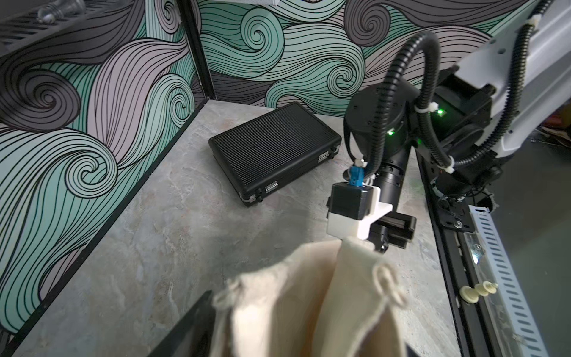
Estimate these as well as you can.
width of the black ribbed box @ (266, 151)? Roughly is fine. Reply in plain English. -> The black ribbed box @ (266, 151) is roughly 0.29 m across.
